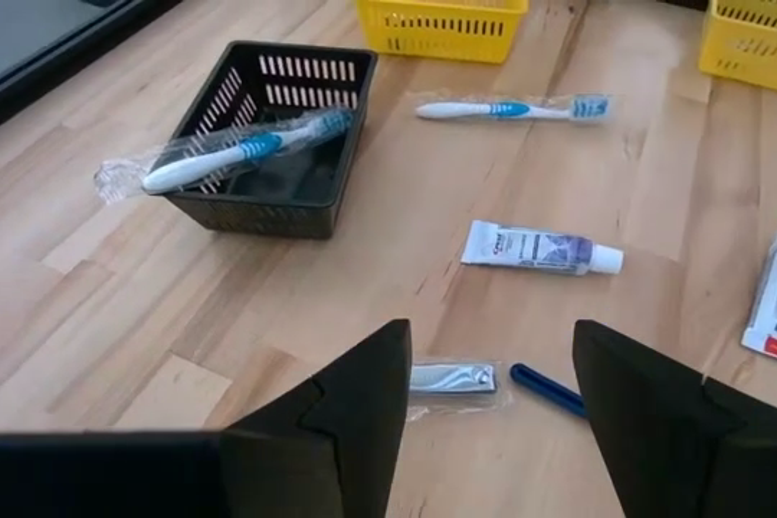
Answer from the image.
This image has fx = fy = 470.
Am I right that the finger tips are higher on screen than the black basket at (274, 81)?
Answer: no
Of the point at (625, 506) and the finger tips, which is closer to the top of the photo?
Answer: the finger tips
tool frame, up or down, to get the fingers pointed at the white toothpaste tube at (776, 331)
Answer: down
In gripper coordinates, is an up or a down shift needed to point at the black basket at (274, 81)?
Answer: up
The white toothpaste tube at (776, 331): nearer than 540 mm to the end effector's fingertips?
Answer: yes
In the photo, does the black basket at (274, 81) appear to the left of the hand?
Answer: yes
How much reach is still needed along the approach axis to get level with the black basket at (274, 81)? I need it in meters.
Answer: 0.294
